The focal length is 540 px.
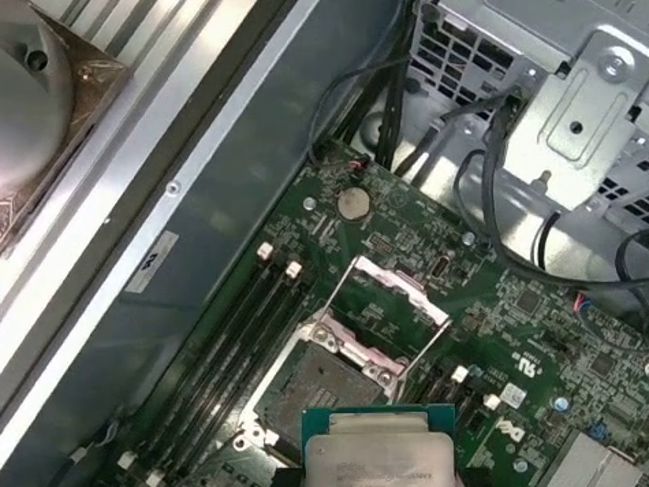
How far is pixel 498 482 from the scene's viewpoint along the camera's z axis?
31.1 centimetres

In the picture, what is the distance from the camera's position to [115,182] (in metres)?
0.378

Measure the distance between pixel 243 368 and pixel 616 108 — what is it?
0.246 m

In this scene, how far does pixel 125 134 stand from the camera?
38.2 centimetres

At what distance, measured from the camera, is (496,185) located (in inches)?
13.84

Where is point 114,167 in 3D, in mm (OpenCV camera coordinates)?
(-143, -51, 380)

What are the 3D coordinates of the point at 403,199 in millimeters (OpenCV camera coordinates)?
(49, -27, 339)

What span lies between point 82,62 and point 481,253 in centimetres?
29.2

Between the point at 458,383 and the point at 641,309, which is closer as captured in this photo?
the point at 458,383

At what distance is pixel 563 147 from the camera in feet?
0.835

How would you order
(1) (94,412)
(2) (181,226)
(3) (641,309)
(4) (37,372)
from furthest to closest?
1. (3) (641,309)
2. (1) (94,412)
3. (2) (181,226)
4. (4) (37,372)

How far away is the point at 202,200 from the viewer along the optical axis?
224 millimetres

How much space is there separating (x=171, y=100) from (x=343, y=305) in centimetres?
18.5

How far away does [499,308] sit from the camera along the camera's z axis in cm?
32.6

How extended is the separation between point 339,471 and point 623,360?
0.798ft

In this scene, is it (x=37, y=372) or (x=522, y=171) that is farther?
(x=522, y=171)

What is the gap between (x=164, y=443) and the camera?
32.4cm

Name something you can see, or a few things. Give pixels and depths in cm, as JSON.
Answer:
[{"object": "cpu cover", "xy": [392, 283], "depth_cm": 32.9}]
